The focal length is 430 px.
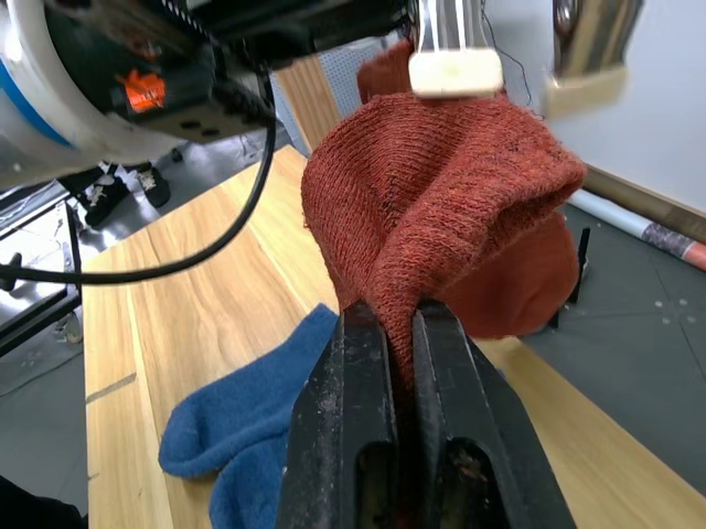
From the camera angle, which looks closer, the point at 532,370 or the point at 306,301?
the point at 532,370

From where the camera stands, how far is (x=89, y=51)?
11.5 cm

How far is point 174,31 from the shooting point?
0.101 metres

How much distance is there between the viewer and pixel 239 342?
1.160ft

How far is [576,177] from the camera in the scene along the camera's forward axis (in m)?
0.088

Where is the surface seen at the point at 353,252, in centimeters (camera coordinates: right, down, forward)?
(0.0, -0.2, 9.9)

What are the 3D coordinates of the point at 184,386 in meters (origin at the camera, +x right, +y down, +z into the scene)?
(-0.133, 0.098, 0.339)

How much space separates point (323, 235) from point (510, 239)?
0.141 feet

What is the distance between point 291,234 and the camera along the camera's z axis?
1.430 feet

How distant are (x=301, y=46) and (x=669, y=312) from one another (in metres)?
1.051

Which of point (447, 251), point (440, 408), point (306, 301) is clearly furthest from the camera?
point (306, 301)

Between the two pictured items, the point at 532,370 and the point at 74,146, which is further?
the point at 532,370

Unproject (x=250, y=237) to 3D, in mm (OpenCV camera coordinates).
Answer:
(-108, -25, 455)

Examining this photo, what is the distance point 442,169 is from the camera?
0.098m

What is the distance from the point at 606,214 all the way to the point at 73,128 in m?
1.218

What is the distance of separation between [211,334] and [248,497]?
158mm

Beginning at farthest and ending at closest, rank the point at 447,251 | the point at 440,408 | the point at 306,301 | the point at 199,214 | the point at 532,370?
the point at 199,214 > the point at 306,301 > the point at 532,370 > the point at 447,251 > the point at 440,408

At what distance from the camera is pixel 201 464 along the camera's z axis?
0.265 meters

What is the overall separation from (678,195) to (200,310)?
1.044m

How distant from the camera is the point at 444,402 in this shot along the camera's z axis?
0.061m

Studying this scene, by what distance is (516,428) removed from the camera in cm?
6.0

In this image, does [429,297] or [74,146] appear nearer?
[429,297]

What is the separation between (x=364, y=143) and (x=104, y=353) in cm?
39.4
